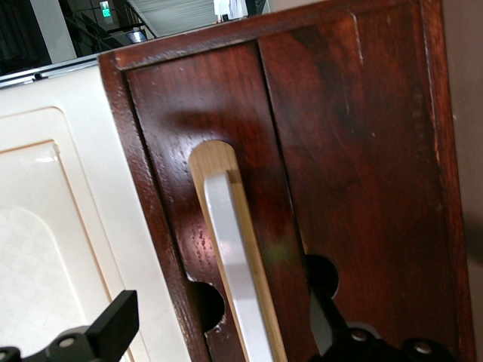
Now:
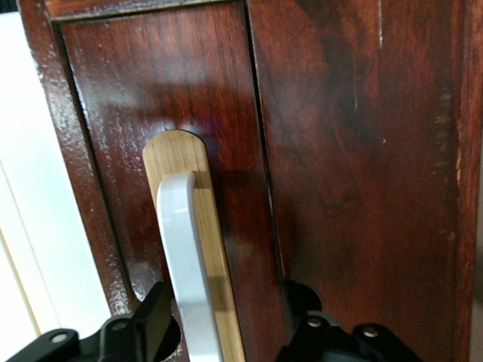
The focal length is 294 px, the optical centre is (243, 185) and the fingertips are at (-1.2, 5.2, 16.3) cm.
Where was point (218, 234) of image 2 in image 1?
[249, 218]
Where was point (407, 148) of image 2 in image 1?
[393, 138]
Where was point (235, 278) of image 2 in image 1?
[265, 254]
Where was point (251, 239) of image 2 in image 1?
[275, 221]
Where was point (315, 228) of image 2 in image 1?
[325, 208]
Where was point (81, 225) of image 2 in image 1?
[144, 219]
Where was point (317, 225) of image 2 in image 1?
[327, 205]
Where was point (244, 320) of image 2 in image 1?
[275, 291]
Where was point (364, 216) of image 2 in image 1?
[364, 196]
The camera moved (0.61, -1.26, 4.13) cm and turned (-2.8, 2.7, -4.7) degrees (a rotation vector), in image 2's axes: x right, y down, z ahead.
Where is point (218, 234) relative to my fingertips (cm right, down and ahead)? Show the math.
In image 1: (249, 218)
Lens distortion: small
Corrected for the turn = (249, 218) rotated by (2.8, -2.7, 4.7) degrees = (233, 203)
Shift in y = 203 − 234 = -31 px
Pixels from centre = 203 − 185 = 18 px
Depth = (focal length × move down − pixels from centre × move ahead) ÷ shift = (294 × (-1.26) − 18 × 4.13) ÷ (-31) = (-370.44 − 74.34) ÷ (-31) = -444.78 ÷ (-31) = 14.3 cm
Right of the camera = (x − centre x) × depth ÷ focal length = (218 − 243) × 14.3 ÷ 294 = -1.2 cm
Down from the camera = (y − centre y) × depth ÷ focal length = (234 − 185) × 14.3 ÷ 294 = 2.4 cm
From the fingertips = (right, down, depth) − fingertips = (-1.2, 2.4, 14.3) − (-1.2, 5.2, 16.3) = (0.0, -2.8, -2.0) cm
Is that point where the fingertips would close? no
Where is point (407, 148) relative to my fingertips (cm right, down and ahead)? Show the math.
In image 1: (393, 138)
Lens distortion: small
Corrected for the turn = (393, 138) rotated by (2.8, -2.7, 4.7) degrees = (381, 136)
Shift in x = 381 − 407 = -26 px
Pixels from centre = 381 − 243 = 138 px
Depth = (focal length × move right − pixels from centre × move ahead) ÷ shift = (294 × 0.61 − 138 × 4.13) ÷ (-26) = (179.34 − 569.94) ÷ (-26) = -390.6 ÷ (-26) = 15.0 cm
Right of the camera = (x − centre x) × depth ÷ focal length = (407 − 243) × 15.0 ÷ 294 = 8.4 cm
Down from the camera = (y − centre y) × depth ÷ focal length = (148 − 185) × 15.0 ÷ 294 = -1.9 cm
From the fingertips = (right, down, depth) − fingertips = (8.4, -1.9, 15.0) − (-1.2, 5.2, 16.3) = (9.6, -7.1, -1.3) cm
Is that point where the fingertips would close? no
